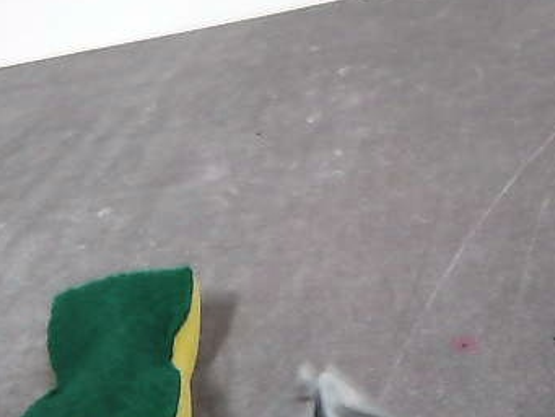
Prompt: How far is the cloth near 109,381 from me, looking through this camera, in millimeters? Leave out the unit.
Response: 286

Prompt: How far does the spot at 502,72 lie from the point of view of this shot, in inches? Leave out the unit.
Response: 20.3

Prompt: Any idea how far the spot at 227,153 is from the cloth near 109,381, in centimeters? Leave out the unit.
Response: 25.5

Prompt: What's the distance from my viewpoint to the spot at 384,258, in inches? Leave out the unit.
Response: 14.3

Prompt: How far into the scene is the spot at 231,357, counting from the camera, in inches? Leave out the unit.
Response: 13.0

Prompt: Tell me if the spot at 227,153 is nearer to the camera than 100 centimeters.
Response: Yes.

